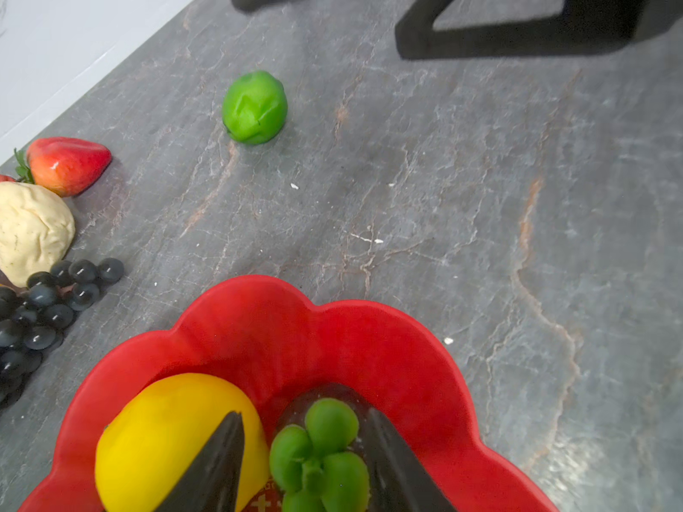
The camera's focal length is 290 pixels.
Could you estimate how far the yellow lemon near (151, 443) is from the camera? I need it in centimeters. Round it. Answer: 13 cm
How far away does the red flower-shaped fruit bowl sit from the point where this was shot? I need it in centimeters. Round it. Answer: 18 cm
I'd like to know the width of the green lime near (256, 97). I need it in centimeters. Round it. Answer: 6 cm
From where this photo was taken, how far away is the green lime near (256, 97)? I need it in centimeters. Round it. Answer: 25 cm
